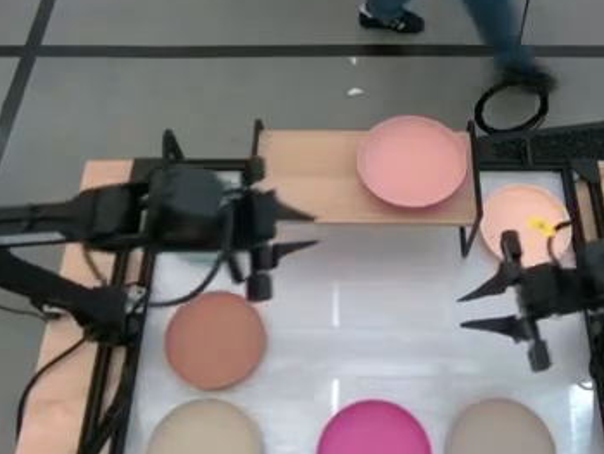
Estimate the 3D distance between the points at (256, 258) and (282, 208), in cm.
7.3
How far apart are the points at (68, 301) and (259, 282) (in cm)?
37.1
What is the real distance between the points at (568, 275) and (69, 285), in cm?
72.8
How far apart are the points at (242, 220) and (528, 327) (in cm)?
37.8
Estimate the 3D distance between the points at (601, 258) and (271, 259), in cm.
38.6
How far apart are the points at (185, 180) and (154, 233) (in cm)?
10.0
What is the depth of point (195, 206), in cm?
57.6
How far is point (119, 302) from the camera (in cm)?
92.4
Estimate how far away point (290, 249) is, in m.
0.714
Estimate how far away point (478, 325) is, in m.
0.703
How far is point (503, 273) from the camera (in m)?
0.698
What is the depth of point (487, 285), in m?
0.713
